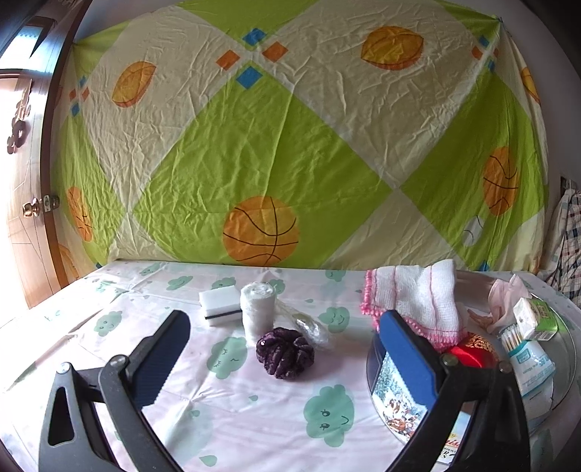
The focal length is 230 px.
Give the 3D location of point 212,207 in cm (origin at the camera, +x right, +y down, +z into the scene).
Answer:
(-14.7, -5.5, 41.3)

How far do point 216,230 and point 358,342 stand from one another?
1.059 ft

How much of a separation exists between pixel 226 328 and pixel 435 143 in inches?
18.49

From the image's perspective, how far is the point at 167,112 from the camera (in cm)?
36.5

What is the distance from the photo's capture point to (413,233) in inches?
16.41

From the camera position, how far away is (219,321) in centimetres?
27.9

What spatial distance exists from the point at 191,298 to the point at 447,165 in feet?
1.768

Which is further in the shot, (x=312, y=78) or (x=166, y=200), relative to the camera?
(x=166, y=200)

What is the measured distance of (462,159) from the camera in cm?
35.3

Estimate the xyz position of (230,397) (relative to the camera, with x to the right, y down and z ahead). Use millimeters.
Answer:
(-55, 150, 168)

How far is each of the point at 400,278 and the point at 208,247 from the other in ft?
1.204

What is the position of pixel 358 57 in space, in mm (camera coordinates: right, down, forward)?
(126, -329, 309)

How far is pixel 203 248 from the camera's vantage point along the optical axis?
0.451 metres

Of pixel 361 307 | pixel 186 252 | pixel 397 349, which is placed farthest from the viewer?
pixel 186 252

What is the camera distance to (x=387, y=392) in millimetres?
137

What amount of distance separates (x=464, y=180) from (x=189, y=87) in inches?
23.15

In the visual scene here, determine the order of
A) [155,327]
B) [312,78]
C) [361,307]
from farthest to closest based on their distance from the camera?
[312,78], [155,327], [361,307]

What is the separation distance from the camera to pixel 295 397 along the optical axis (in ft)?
0.564

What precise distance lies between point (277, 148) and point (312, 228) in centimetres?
15.8

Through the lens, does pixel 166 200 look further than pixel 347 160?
Yes

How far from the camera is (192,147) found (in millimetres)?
382

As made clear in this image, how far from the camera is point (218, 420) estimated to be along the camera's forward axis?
0.141m

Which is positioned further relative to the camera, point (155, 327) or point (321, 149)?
point (321, 149)
